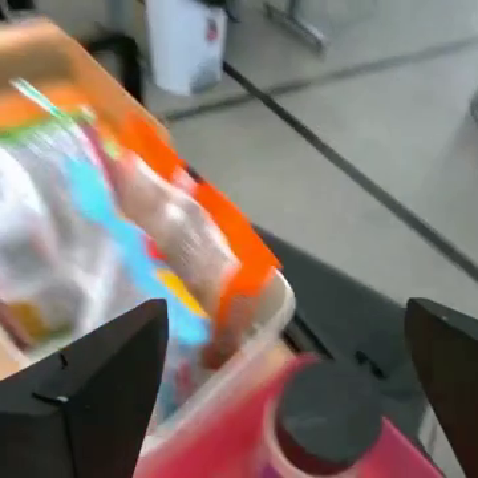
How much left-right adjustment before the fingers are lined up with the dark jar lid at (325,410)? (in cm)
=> right 2.3
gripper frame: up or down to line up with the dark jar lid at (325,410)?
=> down
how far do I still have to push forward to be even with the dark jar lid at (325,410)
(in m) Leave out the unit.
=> 0.041
